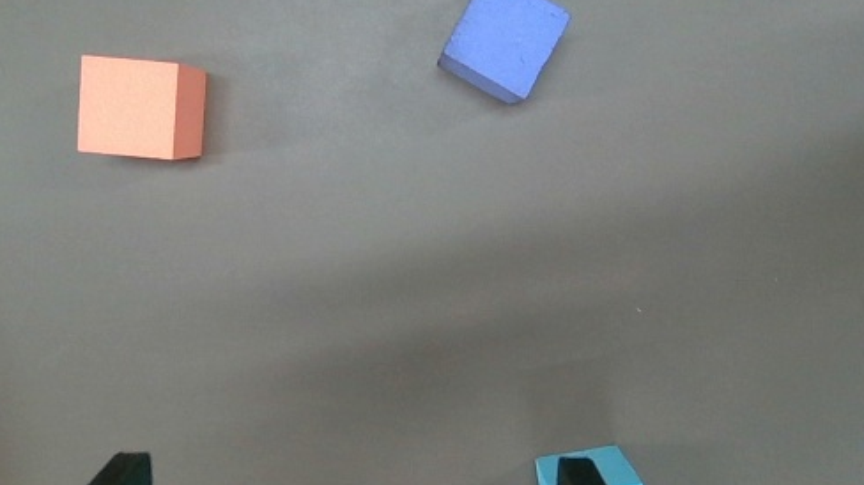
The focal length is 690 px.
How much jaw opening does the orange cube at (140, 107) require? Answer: approx. 3.0 inches
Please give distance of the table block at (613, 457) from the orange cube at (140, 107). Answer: approx. 15.7 inches
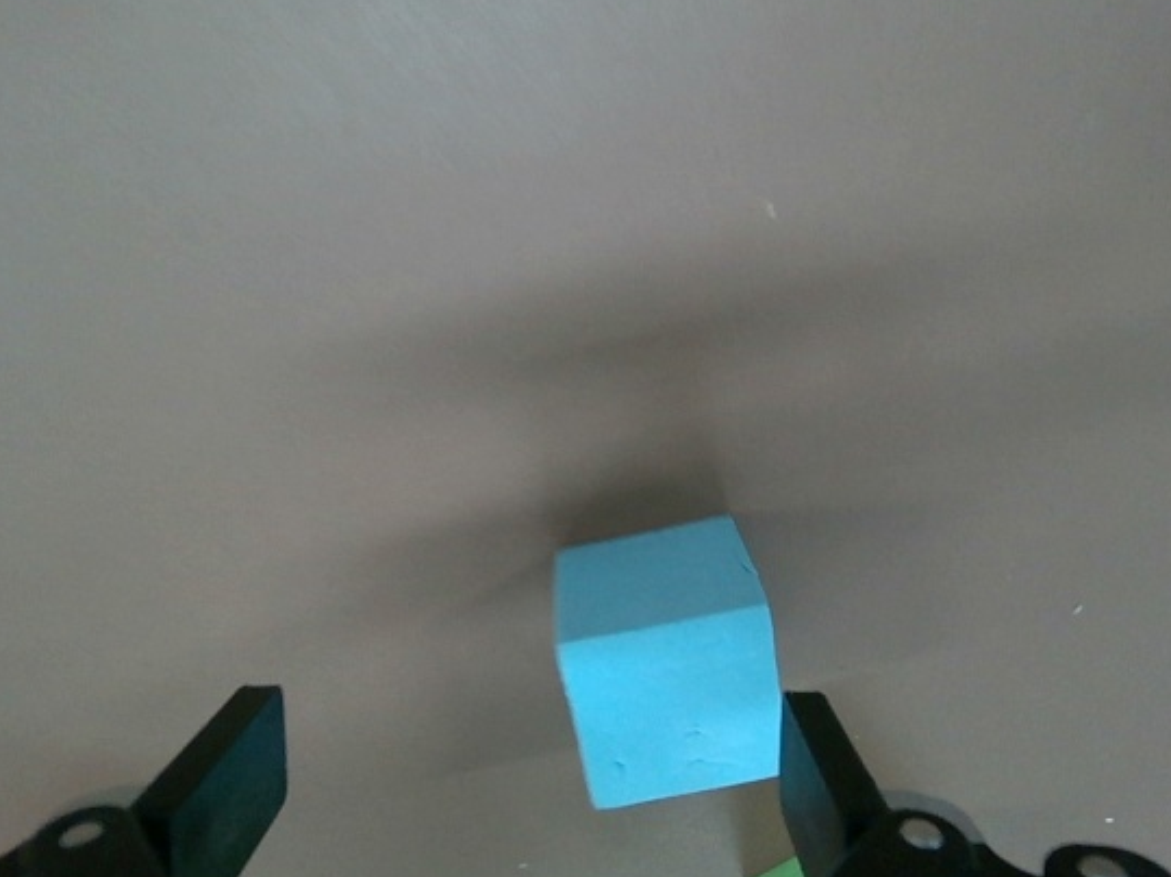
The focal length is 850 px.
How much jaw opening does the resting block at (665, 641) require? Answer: approx. 2.4 inches
